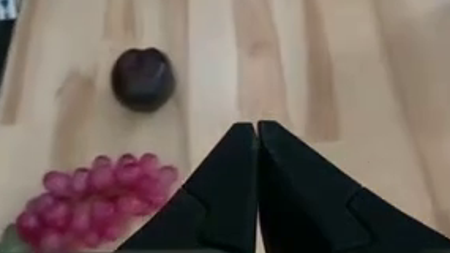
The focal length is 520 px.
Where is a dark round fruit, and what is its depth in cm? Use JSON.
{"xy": [142, 76], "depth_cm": 43.5}
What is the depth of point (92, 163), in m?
0.411
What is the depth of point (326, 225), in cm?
6.6
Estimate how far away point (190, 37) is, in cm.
50.9
